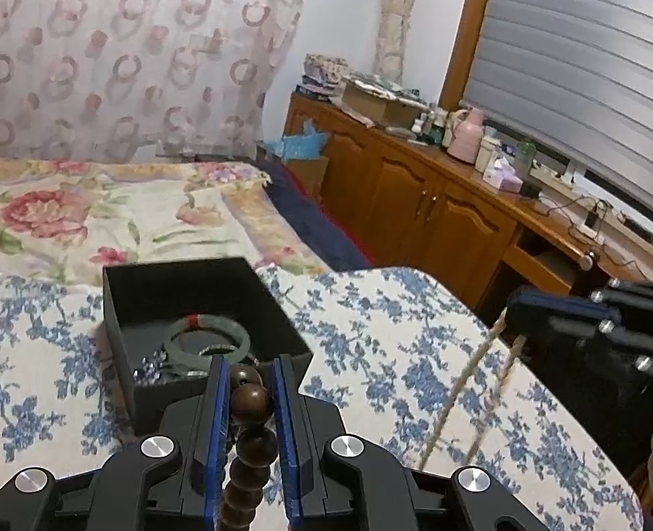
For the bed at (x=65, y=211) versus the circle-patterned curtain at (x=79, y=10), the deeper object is the circle-patterned curtain.
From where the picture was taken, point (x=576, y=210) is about 1.47 meters away.
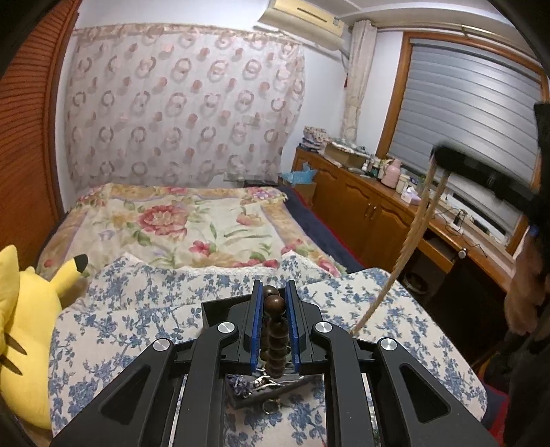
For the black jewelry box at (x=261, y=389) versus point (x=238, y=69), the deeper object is point (x=238, y=69).
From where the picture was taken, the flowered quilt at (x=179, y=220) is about 0.96 meters away.
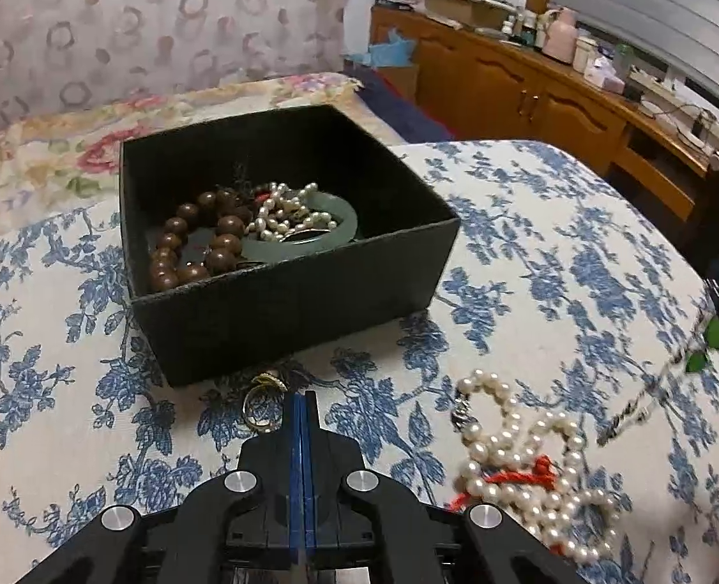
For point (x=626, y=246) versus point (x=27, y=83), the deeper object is point (x=27, y=83).
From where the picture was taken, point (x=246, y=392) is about 0.15 meters away.
